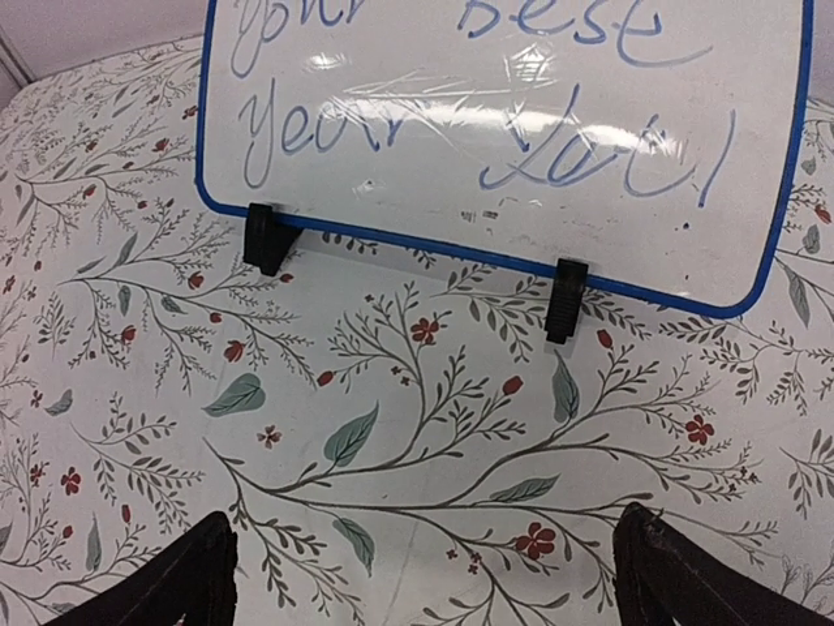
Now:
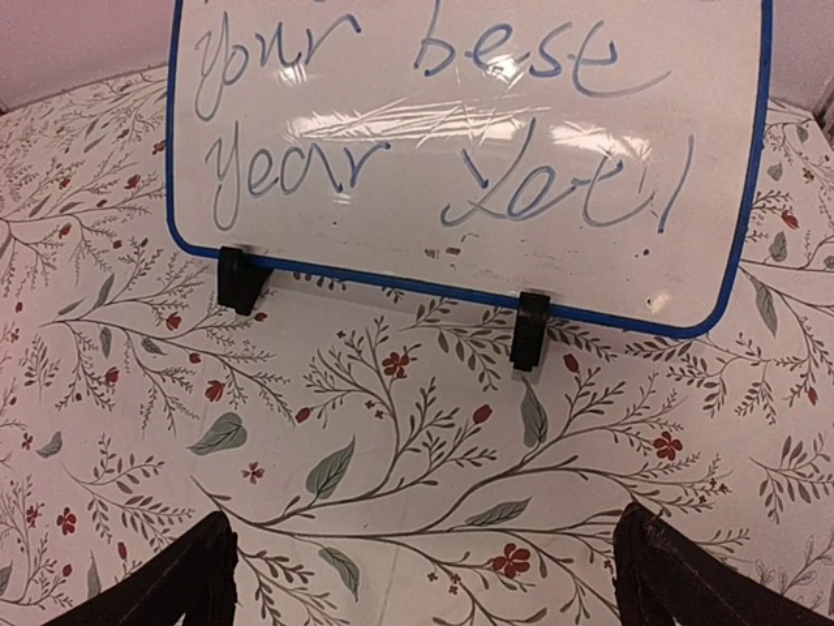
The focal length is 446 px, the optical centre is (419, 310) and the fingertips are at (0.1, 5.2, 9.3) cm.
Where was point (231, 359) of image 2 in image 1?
[253, 319]
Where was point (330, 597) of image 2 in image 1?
[341, 572]
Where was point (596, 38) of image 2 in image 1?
[640, 8]
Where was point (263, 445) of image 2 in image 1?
[282, 408]
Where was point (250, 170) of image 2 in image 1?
[285, 127]
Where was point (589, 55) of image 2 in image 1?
[634, 25]
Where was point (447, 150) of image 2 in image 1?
[488, 112]
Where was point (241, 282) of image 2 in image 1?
[268, 241]
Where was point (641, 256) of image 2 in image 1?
[681, 229]
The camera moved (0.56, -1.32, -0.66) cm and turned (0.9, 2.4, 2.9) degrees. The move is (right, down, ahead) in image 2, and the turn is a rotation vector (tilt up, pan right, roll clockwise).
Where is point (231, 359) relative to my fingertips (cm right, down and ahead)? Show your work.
Same point in image 1: (253, 319)
Lens distortion: too large to triangulate
Estimated depth ≈ 22.0 cm
Right of the camera ≈ -9.9 cm
Down from the camera ≈ 2.6 cm
From the fingertips = (right, down, depth) − fingertips = (-9.9, 2.6, 22.0) − (0.1, 5.2, 9.3) = (-10.0, -2.6, 12.7) cm
Between the fingers? no
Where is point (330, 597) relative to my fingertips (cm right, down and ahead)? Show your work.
Same point in image 1: (341, 572)
Lens distortion: too large to triangulate
Estimated depth ≈ 16.4 cm
Right of the camera ≈ -3.9 cm
Down from the camera ≈ 12.5 cm
From the fingertips = (right, down, depth) − fingertips = (-3.9, 12.5, 16.4) − (0.1, 5.2, 9.3) = (-4.0, 7.3, 7.1) cm
Between the fingers? no
